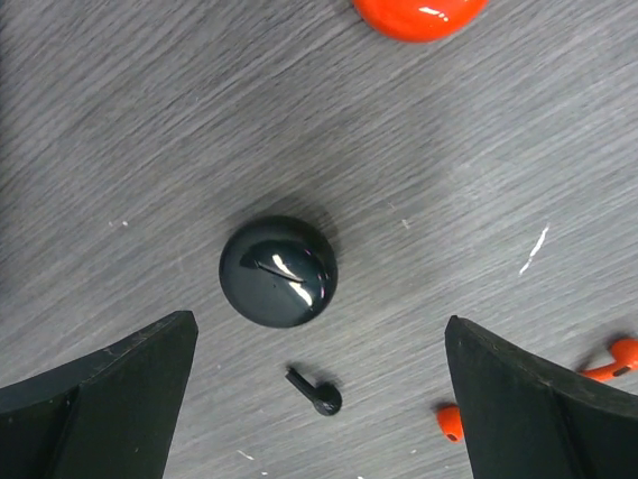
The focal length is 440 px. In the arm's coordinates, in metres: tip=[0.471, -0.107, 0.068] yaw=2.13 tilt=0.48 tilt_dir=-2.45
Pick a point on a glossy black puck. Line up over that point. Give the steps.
Glossy black puck: at (278, 268)
Where the gripper would land: (324, 285)
Offset right in the picture ≈ -0.018 m
Offset up in the picture ≈ 0.008 m
Picture right, in the arm's axes = (cos(yaw), sin(yaw)) = (cos(2.13), sin(2.13)) = (-0.531, 0.848)
Picture up, in the arm's axes = (-sin(yaw), cos(yaw)) = (-0.848, -0.531)
Move = offset right * picture right + offset up * picture up = -0.018 * (-0.531, 0.848) + 0.008 * (-0.848, -0.531) = (0.003, -0.020) m
Target = tip + move = (0.471, -0.107) + (0.003, -0.020) = (0.474, -0.127) m
Length of the move = sqrt(0.003^2 + (-0.020)^2) = 0.02022 m
Lined up before moving (within 0.02 m)? 0.02022 >= 0.02, so no
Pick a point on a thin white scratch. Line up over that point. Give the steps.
Thin white scratch: at (543, 236)
Where the gripper would land: (324, 285)
Offset right in the picture ≈ 0.089 m
Offset up in the picture ≈ 0.018 m
Picture right, in the arm's axes = (cos(yaw), sin(yaw)) = (cos(2.13), sin(2.13)) = (-0.531, 0.848)
Picture up, in the arm's axes = (-sin(yaw), cos(yaw)) = (-0.848, -0.531)
Move = offset right * picture right + offset up * picture up = 0.089 * (-0.531, 0.848) + 0.018 * (-0.848, -0.531) = (-0.063, 0.066) m
Target = tip + move = (0.471, -0.107) + (-0.063, 0.066) = (0.408, -0.041) m
Length of the move = sqrt((-0.063)^2 + 0.066^2) = 0.091 m
Lined up before moving (within 0.02 m)? 0.091 >= 0.02, so no
